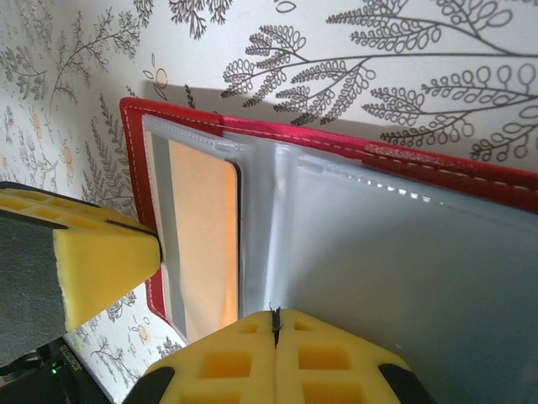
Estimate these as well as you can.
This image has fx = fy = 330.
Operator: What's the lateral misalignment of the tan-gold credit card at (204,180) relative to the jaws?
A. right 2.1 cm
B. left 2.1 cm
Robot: B. left 2.1 cm
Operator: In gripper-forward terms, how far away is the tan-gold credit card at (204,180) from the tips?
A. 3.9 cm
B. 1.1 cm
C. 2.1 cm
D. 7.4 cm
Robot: C. 2.1 cm
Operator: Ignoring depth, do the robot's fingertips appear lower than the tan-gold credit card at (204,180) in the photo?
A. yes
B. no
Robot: A. yes
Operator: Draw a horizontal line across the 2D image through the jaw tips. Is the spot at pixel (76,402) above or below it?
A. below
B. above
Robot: A. below
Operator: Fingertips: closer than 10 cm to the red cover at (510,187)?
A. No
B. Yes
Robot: B. Yes
